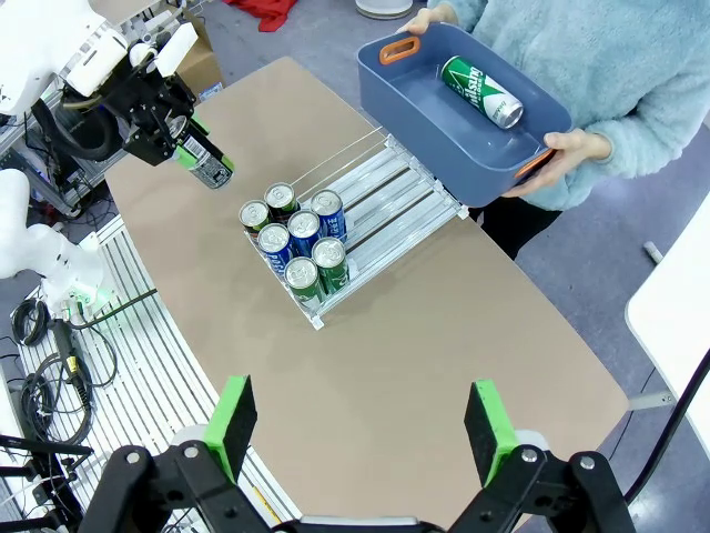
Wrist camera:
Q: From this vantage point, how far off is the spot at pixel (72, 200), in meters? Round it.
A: 1.75 m from the camera.
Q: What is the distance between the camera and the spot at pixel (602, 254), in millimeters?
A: 1693 mm, roughly.
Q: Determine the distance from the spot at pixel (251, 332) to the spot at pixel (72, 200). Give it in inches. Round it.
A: My estimate is 69 in.
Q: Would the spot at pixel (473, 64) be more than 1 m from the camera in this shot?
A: no
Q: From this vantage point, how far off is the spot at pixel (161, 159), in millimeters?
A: That's 436 mm.
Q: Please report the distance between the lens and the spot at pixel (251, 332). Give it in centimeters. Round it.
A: Looks like 72 cm.
